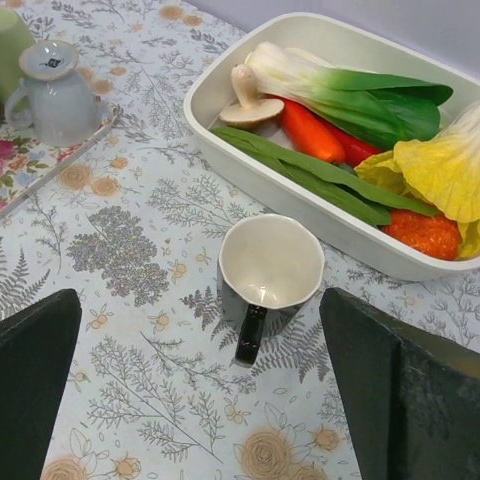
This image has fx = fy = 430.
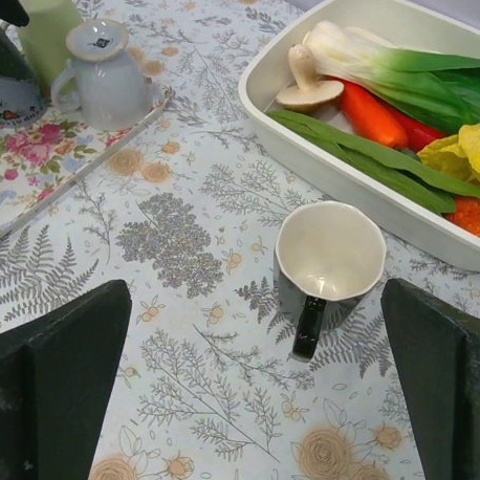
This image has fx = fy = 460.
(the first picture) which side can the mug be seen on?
Left
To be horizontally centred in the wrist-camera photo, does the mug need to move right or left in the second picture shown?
Right
